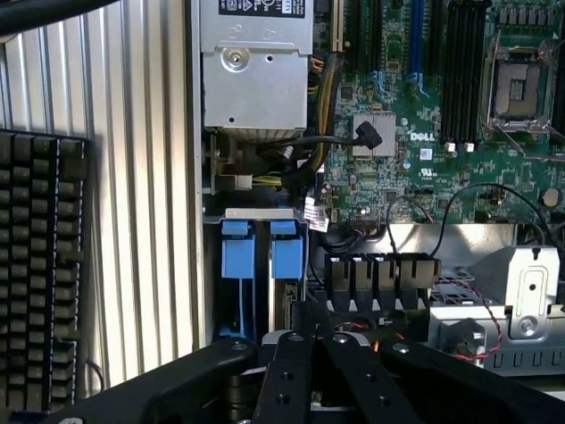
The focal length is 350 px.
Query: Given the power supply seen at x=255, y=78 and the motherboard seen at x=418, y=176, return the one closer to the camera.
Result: the power supply
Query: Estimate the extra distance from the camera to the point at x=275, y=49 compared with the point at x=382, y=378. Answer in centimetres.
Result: 12.4 centimeters
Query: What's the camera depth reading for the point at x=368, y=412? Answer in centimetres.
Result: 7.1 centimeters
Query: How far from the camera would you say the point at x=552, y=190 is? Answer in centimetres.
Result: 38.7 centimeters
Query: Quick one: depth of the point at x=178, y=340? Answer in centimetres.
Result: 40.7 centimeters
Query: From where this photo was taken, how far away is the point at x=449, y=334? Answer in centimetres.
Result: 29.5 centimeters
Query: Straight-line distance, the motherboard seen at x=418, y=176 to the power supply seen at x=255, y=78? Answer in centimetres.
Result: 23.7 centimeters
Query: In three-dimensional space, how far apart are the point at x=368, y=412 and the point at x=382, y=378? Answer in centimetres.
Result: 1.5 centimeters
